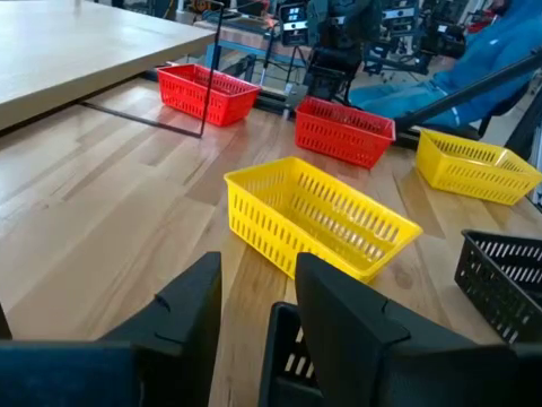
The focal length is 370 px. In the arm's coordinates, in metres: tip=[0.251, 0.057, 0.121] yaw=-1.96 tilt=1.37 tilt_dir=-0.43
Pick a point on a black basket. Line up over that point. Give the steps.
Black basket: pixel (539, 273)
Where the gripper would land: below the image
Offset right in the image ≈ 0.330 m
Offset up in the image ≈ 0.198 m
Image right, in the arm's axes = (cos(yaw), sin(yaw)) = (cos(-1.96), sin(-1.96)) = (-0.379, -0.925)
Image up, in the arm's axes = (-sin(yaw), cos(yaw)) = (0.925, -0.379)
Move = offset right · image right + offset up · image up = 0.330 · (-0.379, -0.925) + 0.198 · (0.925, -0.379) = (0.058, -0.380) m
Target = tip + move = (0.251, 0.057) + (0.058, -0.380) = (0.309, -0.323) m
Length of the move = √(0.058² + (-0.380)²) = 0.384 m
Lined up already (within 0.02 m)? 0.384 ≥ 0.02, so no
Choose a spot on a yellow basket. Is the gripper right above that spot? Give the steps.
Yellow basket: pixel (298, 213)
Where the gripper would land: below the image
Offset right in the image ≈ 0.087 m
Offset up in the image ≈ 0.259 m
Image right, in the arm's axes = (cos(yaw), sin(yaw)) = (cos(-1.96), sin(-1.96)) = (-0.379, -0.925)
Image up, in the arm's axes = (-sin(yaw), cos(yaw)) = (0.925, -0.379)
Move = offset right · image right + offset up · image up = 0.087 · (-0.379, -0.925) + 0.259 · (0.925, -0.379) = (0.207, -0.179) m
Target = tip + move = (0.251, 0.057) + (0.207, -0.179) = (0.458, -0.122) m
Length of the move = √(0.207² + (-0.179)²) = 0.274 m
Lined up (within 0.02 m)? 0.274 ≥ 0.02, so no
